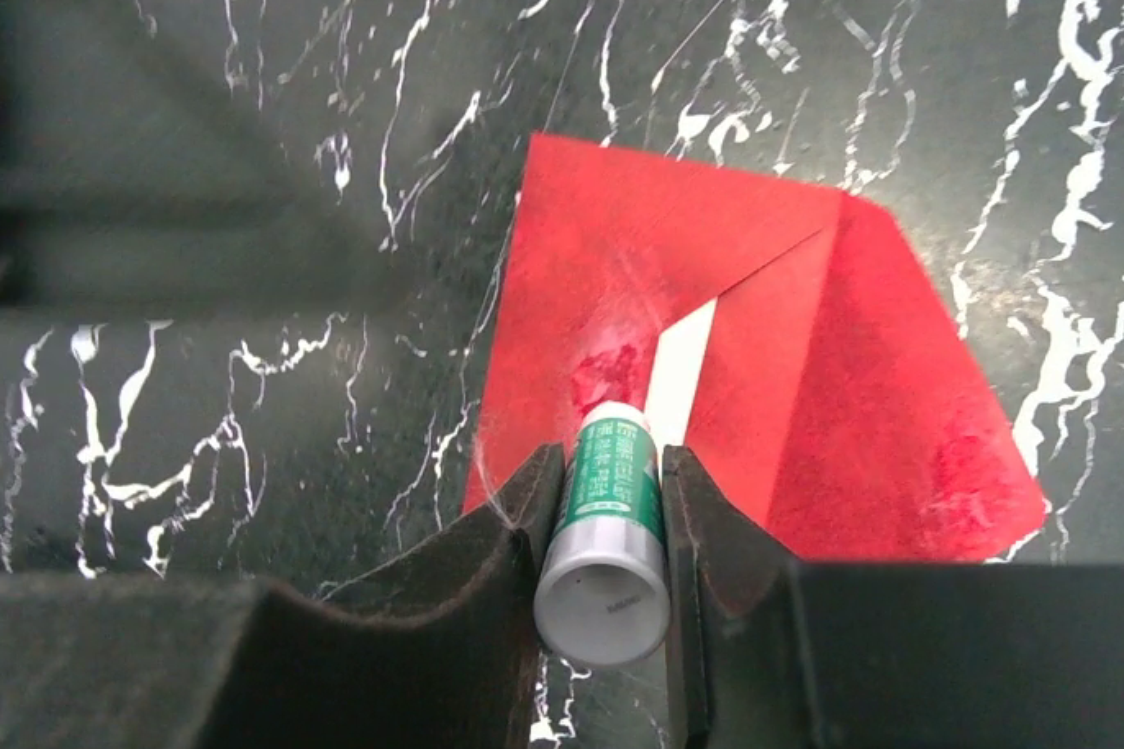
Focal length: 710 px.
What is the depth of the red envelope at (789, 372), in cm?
23.4
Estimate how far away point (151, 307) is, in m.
0.13
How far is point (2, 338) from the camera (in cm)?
29.4
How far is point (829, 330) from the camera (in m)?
0.24
